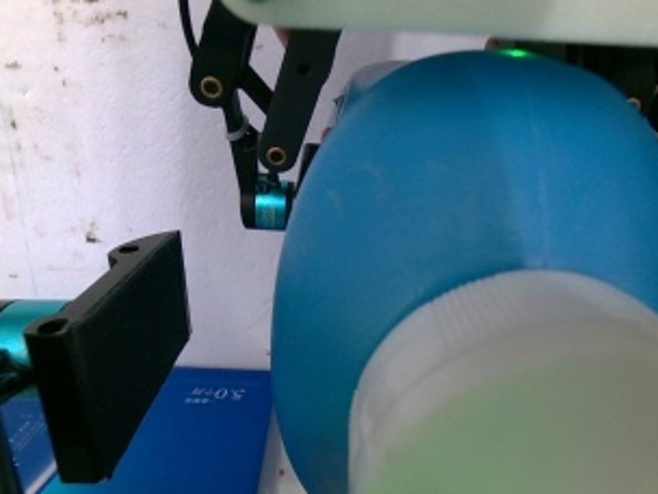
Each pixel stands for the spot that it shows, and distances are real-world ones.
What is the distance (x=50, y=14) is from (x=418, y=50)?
0.20 m

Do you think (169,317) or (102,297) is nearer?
(102,297)

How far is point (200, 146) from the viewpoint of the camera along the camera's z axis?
0.27 meters

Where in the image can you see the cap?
(574, 408)

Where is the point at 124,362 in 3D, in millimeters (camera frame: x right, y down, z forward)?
(-33, 19, 76)

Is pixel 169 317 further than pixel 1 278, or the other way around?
pixel 1 278

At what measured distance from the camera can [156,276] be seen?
8.9cm

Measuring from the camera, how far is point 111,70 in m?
0.26

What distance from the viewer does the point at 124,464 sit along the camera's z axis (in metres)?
0.23

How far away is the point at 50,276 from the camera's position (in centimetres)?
29.7

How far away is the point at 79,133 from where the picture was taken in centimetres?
27.1

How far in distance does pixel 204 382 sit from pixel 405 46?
9.20 inches

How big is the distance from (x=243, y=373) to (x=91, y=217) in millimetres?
135

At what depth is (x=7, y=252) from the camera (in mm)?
293

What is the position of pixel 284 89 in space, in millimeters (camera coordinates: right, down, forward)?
(-10, -37, 110)

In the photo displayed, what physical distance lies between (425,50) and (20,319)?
0.796 ft

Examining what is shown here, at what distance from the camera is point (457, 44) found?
258mm

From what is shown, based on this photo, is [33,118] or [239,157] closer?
[239,157]
